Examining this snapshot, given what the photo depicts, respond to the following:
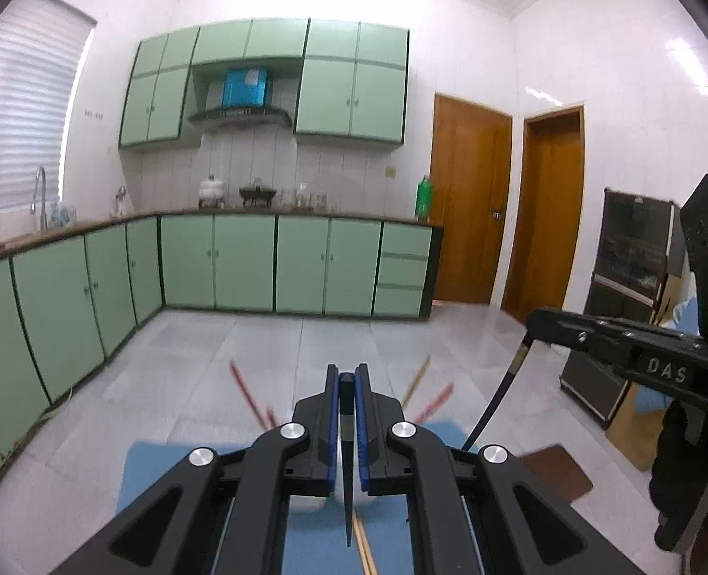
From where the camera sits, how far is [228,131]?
213.7 centimetres

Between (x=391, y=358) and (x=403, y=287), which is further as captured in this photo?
(x=403, y=287)

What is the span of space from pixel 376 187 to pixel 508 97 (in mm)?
1774

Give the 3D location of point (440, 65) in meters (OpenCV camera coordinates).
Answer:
(0.825, -2.091, 2.124)

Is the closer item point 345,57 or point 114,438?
point 114,438

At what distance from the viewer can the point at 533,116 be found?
82.53 inches

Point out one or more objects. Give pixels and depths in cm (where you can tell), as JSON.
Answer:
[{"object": "dark cabinet", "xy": [630, 267]}, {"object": "blue mat", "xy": [152, 470], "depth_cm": 30.2}, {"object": "dark chopstick", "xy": [347, 475]}]

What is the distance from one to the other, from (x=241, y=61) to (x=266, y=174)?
1.022 meters

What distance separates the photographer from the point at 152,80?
1.514m

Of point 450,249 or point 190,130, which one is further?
point 450,249

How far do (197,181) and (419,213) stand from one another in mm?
1911

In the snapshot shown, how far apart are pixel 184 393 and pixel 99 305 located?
2.284 ft

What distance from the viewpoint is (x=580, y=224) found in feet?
5.645

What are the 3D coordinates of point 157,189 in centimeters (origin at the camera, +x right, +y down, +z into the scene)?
(-179.6, -91.9, 218.4)

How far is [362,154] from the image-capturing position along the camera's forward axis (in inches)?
92.27

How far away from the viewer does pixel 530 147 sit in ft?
7.511

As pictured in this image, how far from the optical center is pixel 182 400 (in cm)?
111.7

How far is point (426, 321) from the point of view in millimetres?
2334
